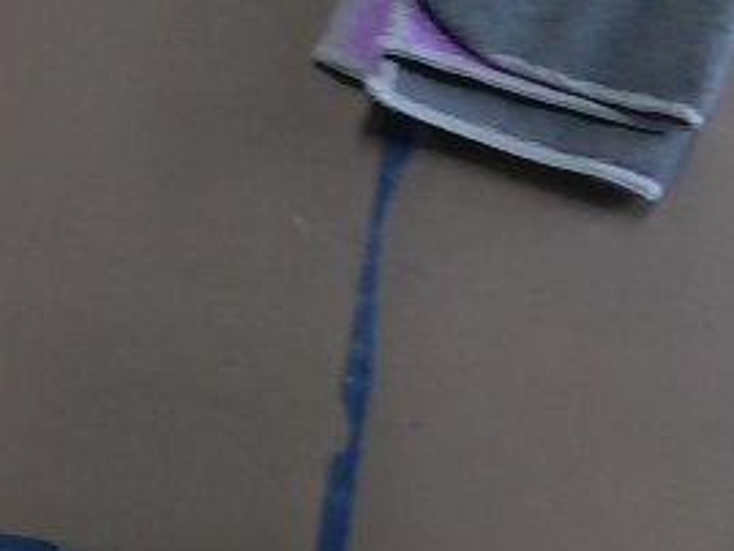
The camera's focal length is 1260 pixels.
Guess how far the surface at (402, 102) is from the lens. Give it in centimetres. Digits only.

41.0

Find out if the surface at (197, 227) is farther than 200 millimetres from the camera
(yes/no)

yes

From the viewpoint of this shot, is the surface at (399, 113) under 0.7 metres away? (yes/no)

yes

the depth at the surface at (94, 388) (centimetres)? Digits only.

41.9

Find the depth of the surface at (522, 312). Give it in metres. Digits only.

0.408

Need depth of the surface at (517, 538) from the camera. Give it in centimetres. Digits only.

39.6

